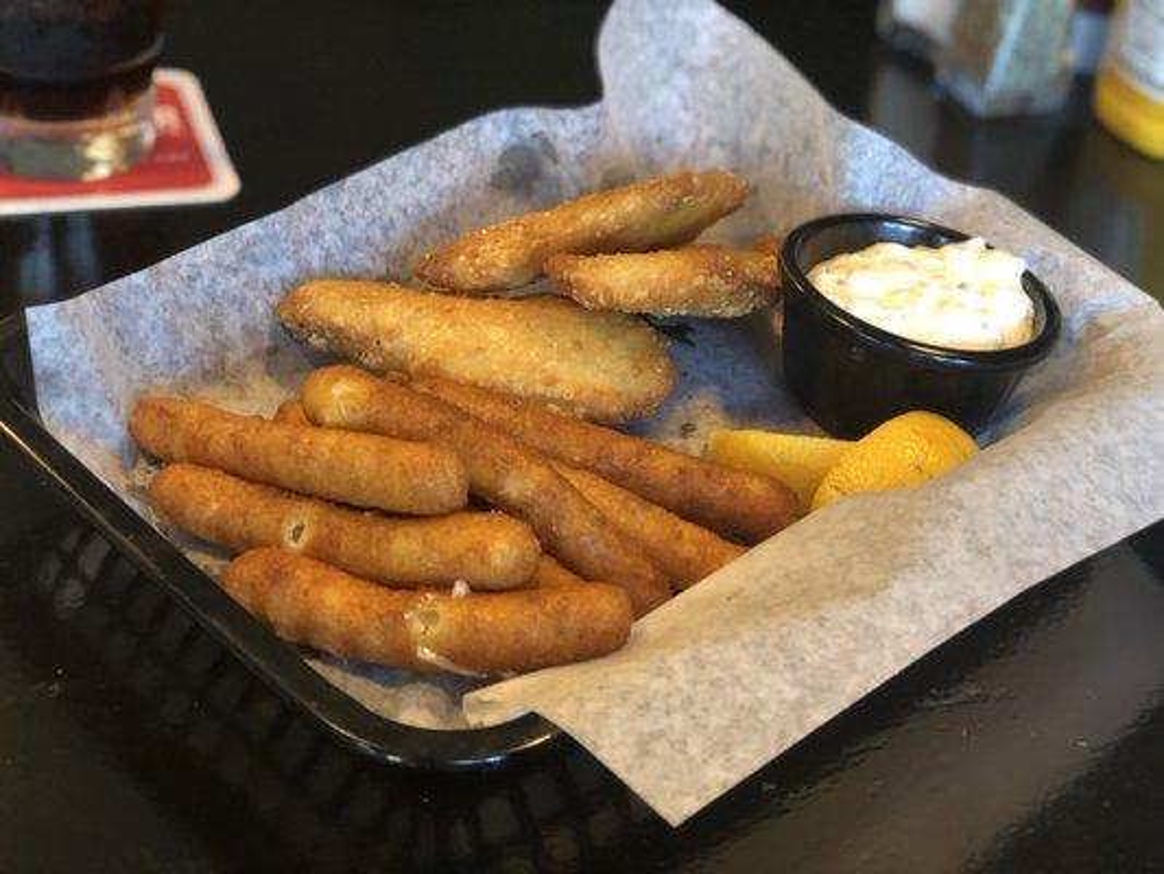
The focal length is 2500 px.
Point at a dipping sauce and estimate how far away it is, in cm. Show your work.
Pixel: (933, 293)
Opposite edges: (809, 274), (1034, 309)
Size in the image = sqrt((1034 - 809)^2 + (309 - 274)^2) = 228 px
Real size ≈ 5.9 cm
Depth = focal length * real size / size in the image = 2500 * 5.9 / 228 = 64.7 cm
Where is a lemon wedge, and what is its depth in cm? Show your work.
Pixel: (896, 457)
Opposite edges: (813, 497), (964, 431)
Size in the image = sqrt((964 - 813)^2 + (497 - 431)^2) = 165 px
Real size ≈ 3.9 cm
Depth = focal length * real size / size in the image = 2500 * 3.9 / 165 = 59.1 cm
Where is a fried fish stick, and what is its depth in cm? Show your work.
Pixel: (426, 619)
Opposite edges: (226, 588), (623, 641)
Size in the image = sqrt((623 - 226)^2 + (641 - 588)^2) = 401 px
Real size ≈ 8.6 cm
Depth = focal length * real size / size in the image = 2500 * 8.6 / 401 = 53.6 cm
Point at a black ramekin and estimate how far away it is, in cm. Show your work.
Pixel: (879, 357)
Opposite edges: (785, 298), (1014, 387)
Size in the image = sqrt((1014 - 785)^2 + (387 - 298)^2) = 246 px
Real size ≈ 6.3 cm
Depth = focal length * real size / size in the image = 2500 * 6.3 / 246 = 64.0 cm
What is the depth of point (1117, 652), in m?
0.588
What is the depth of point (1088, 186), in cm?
85.3
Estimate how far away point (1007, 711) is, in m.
0.565
